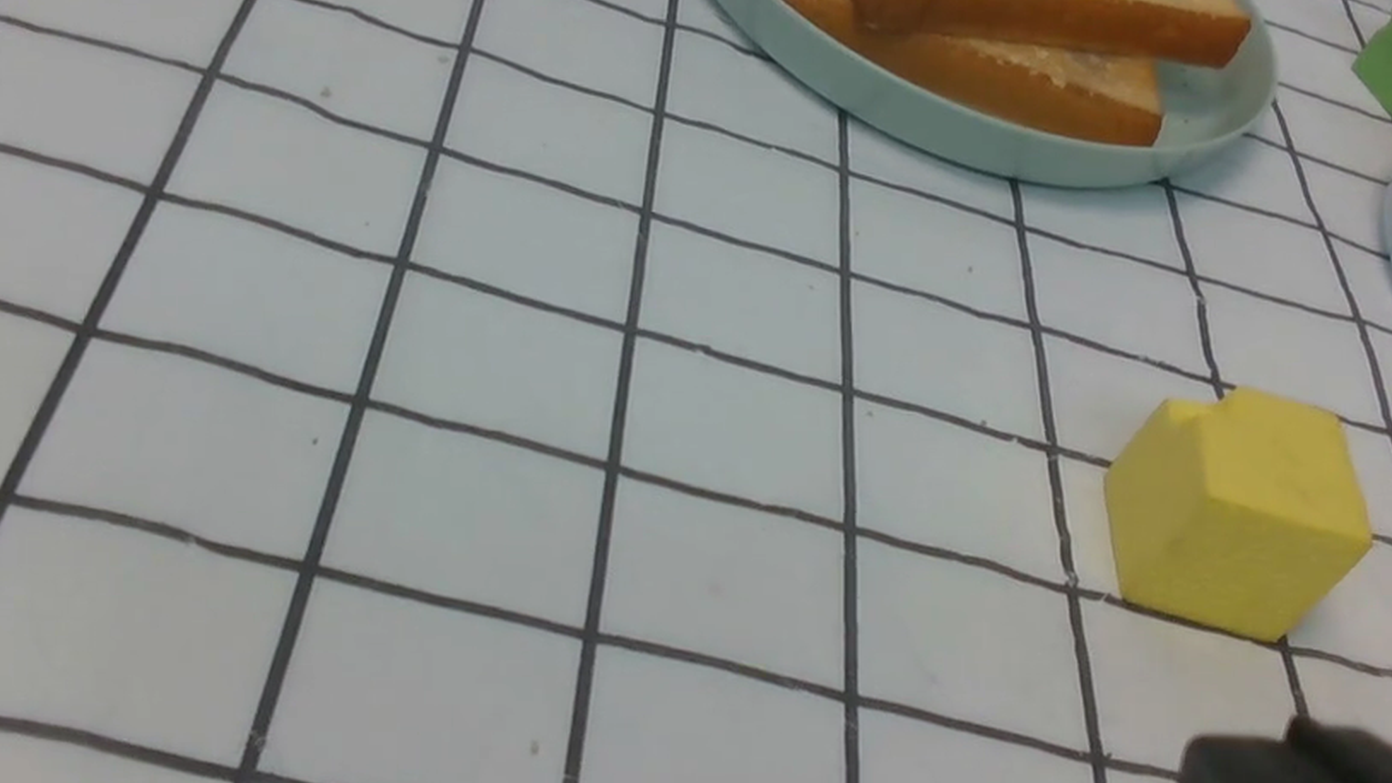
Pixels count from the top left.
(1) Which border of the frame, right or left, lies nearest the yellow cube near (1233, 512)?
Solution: right
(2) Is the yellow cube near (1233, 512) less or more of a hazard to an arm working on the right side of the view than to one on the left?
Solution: more
